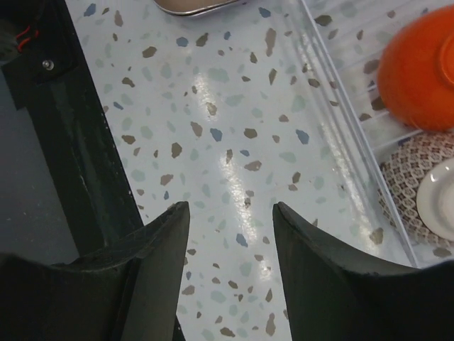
Measured sideways from the fingers, the position of the grey patterned bowl seen at 416,156 is 0.167m right.
The pale round plate seen at 435,191 sits 0.186m from the gripper's fingertips.
Relative to the camera, the grey patterned bowl seen at 416,156 sits at a depth of 0.249m.
